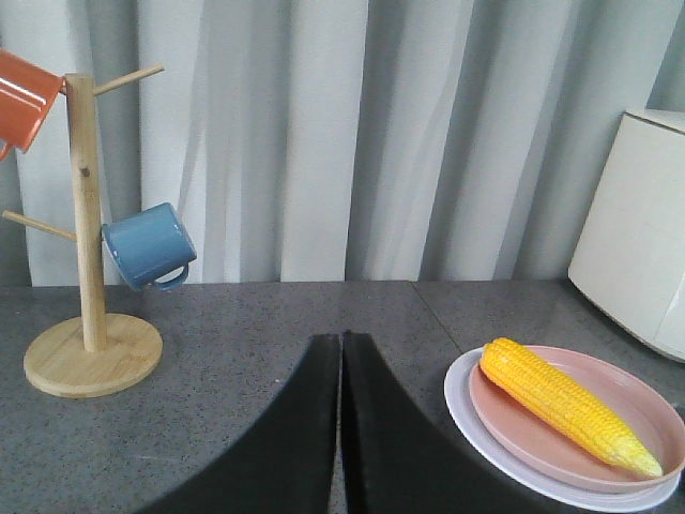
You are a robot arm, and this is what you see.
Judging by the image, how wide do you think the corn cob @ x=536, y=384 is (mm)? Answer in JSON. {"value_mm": 46}
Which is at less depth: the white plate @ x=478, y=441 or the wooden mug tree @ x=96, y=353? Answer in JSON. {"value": "white plate"}
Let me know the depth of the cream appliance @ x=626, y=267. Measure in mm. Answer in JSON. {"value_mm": 752}
